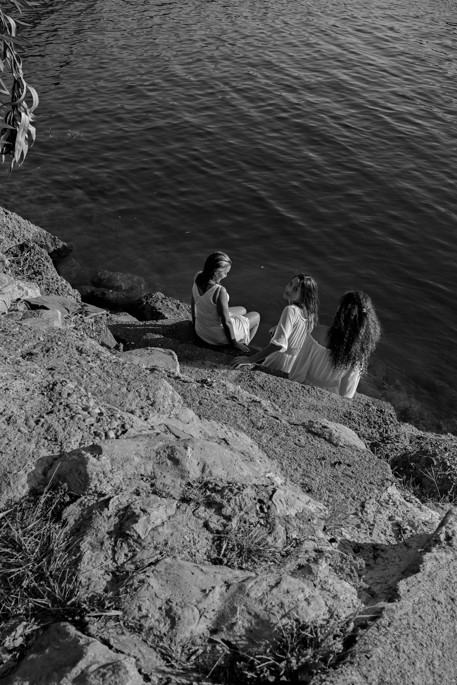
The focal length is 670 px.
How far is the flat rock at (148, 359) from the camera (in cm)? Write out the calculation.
Edges: (118, 355), (178, 362)
Actual size ≈ 46.7 cm
Size in the image = sqrt((178 - 118)^2 + (362 - 355)^2) = 60 px
Distance = focal length * actual size / size in the image = 670 * 46.7 / 60 = 521.5 cm
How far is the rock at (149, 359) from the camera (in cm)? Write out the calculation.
Edges: (118, 357), (179, 365)
Actual size ≈ 47.0 cm
Size in the image = sqrt((179 - 118)^2 + (365 - 357)^2) = 62 px
Distance = focal length * actual size / size in the image = 670 * 47.0 / 62 = 507.9 cm
